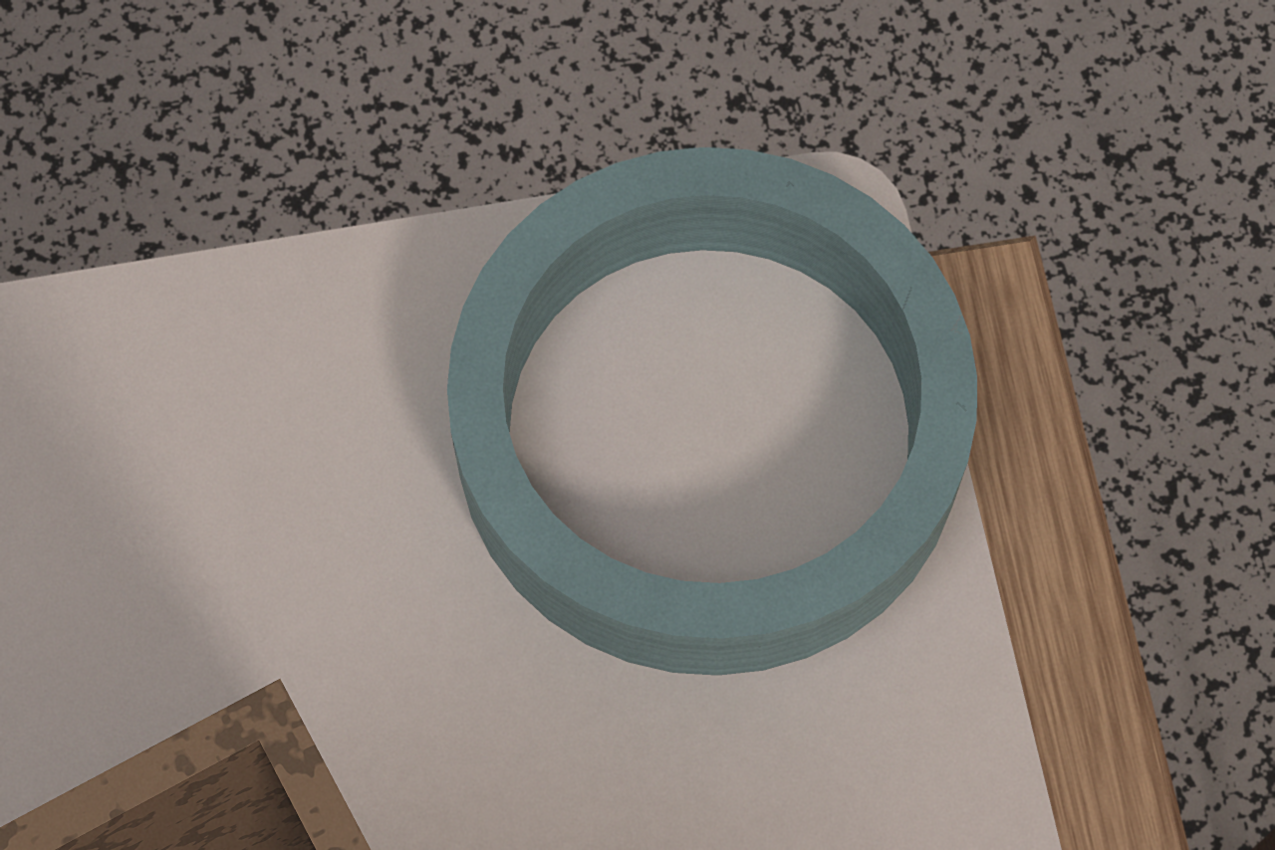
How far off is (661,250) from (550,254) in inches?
1.26

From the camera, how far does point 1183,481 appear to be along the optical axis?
4.727 feet

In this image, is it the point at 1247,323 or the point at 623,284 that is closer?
the point at 623,284

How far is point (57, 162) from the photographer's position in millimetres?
1517

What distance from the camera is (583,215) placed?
1.518 ft

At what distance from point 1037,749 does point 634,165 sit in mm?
131

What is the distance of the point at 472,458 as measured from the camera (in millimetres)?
445

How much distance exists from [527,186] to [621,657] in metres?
1.074

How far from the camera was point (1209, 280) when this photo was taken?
4.880 ft

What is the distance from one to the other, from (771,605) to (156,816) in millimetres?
172

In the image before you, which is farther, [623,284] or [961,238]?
[961,238]

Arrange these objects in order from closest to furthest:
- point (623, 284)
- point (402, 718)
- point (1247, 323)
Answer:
point (402, 718) < point (623, 284) < point (1247, 323)

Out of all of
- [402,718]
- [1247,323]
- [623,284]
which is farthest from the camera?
[1247,323]

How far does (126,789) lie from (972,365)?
21.8 cm

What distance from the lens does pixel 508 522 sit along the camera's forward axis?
441mm

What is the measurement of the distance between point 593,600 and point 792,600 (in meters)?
0.035

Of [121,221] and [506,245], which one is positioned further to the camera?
[121,221]

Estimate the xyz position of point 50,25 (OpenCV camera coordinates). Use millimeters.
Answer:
(-367, -250, 1552)

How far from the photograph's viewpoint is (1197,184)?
151.0 centimetres

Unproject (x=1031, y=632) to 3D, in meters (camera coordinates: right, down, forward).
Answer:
(0.073, 0.038, 0.459)

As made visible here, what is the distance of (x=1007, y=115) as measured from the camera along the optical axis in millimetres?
1528

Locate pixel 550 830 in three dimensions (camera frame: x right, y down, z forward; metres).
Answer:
(-0.016, 0.073, 0.445)

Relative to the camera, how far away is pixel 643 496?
468mm
